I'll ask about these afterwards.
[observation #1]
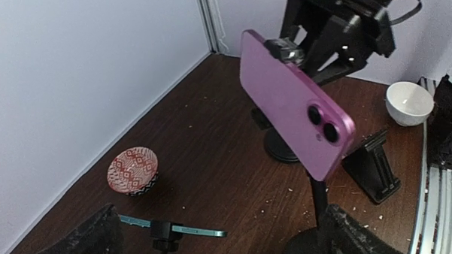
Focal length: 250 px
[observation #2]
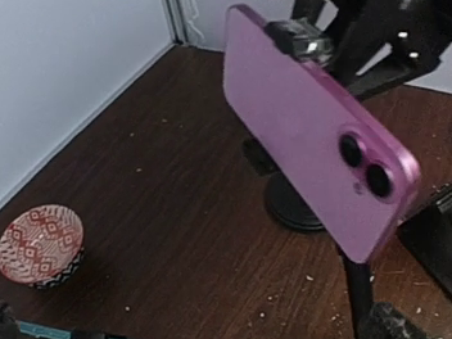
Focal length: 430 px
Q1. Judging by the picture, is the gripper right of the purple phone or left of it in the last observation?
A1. left

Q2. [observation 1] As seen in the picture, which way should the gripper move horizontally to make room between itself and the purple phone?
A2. left

